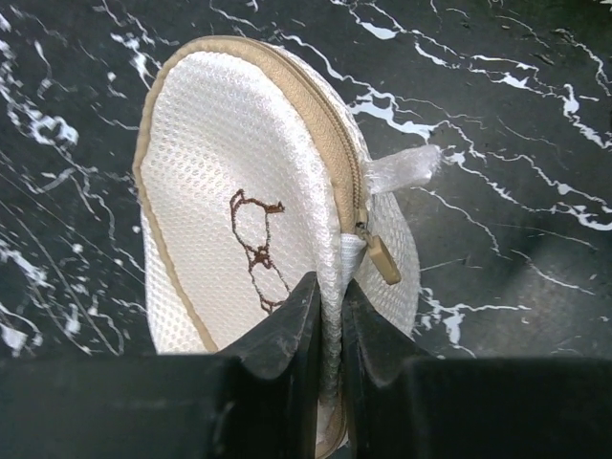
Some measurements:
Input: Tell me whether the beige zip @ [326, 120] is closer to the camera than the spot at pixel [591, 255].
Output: yes
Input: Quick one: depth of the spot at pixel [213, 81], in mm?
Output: 140 mm
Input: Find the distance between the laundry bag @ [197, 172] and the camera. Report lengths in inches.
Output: 6.8 in
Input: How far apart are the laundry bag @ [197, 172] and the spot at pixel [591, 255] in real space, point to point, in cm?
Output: 23.3 cm
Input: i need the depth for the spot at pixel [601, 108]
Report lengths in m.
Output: 0.252 m
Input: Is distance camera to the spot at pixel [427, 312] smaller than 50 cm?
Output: yes
